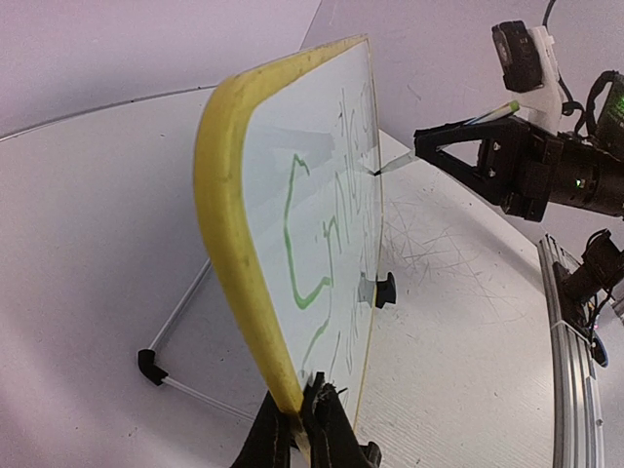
How far away does the spot at (519, 308) sit from the point where this was shot (inches)? Answer in a sentence.
=> It's roughly 16.4 inches from the lens.
Am I right that the spot at (515, 321) is closer to the camera than the spot at (323, 97), or not?
=> nope
Who's farther from the camera here, the spot at (465, 93) or the spot at (422, 412)? Answer in a sentence.
=> The spot at (465, 93) is the farther one.
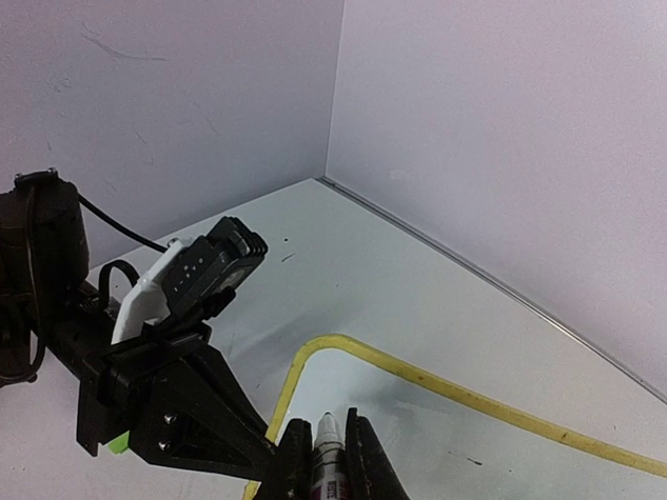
How far away does the spot at (504, 105) sit from the point where this was shot (inches)? Answer in a sentence.
=> It's roughly 16.7 inches from the lens.
Am I right that the spot at (191, 464) is closer to the camera than the spot at (70, 11), or not?
=> yep
Who's farther from the camera here, the spot at (252, 355) or the spot at (436, 280)? Answer in a sentence.
=> The spot at (436, 280) is the farther one.
